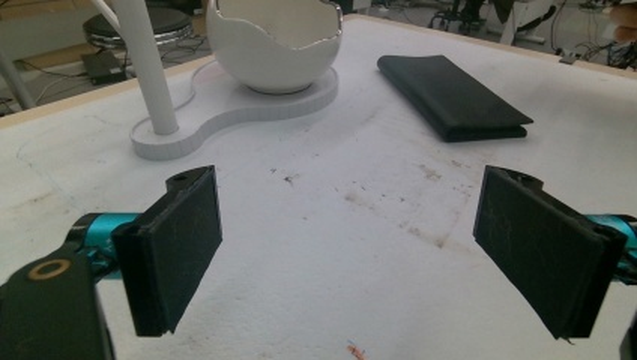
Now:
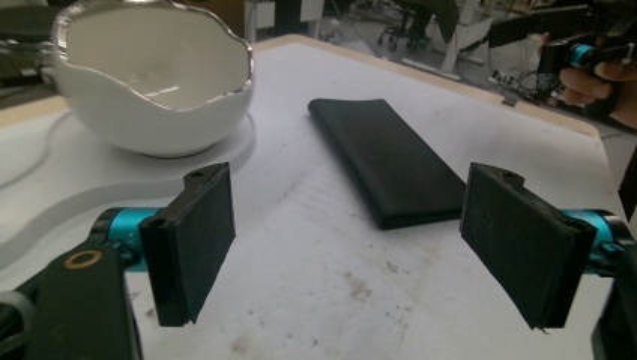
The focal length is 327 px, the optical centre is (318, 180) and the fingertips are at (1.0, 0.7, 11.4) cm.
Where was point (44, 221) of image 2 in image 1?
[207, 128]
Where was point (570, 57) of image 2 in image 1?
out of view
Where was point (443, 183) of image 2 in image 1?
[499, 109]
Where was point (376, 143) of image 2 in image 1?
[439, 83]
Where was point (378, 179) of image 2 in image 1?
[442, 106]
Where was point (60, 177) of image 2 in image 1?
[208, 104]
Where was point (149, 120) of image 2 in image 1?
[271, 58]
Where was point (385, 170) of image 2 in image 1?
[447, 99]
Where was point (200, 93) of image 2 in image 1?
[305, 40]
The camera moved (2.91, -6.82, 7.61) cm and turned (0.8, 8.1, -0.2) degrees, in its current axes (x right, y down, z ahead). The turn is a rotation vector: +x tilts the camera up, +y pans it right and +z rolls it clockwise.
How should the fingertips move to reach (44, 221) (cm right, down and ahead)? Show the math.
Match in image 1: (207, 128)
Lens distortion: small
Corrected for the turn = (207, 128) rotated by (-0.8, -8.1, 0.2) degrees = (153, 129)
Disparity in x = 153 - 44 = 109 px
Pixels from centre = 153 - 318 = -165 px
Depth = (focal length * move right - pixels from centre * move ahead) / disparity = (327 * 2.91 - (-165) * 7.61) / 109 = (951.57 - (-1255.65)) / 109 = 2207.22 / 109 = 20.2 cm
Right of the camera ~ -17.1 cm
Down from the camera ~ 2.6 cm
Offset = (right, down, depth) - fingertips = (-17.1, 2.6, 20.2) - (1.0, 0.7, 11.4) = (-18.1, 1.9, 8.8) cm
Is that point where the fingertips would close? no
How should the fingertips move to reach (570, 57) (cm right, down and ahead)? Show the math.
Match in image 1: out of view, so can't triangulate
Depth ~ 25.1 cm
Right of the camera ~ 19.5 cm
Down from the camera ~ -9.5 cm
Offset = (right, down, depth) - fingertips = (19.5, -9.5, 25.1) - (1.0, 0.7, 11.4) = (18.5, -10.2, 13.7) cm
Is that point where the fingertips would close? no
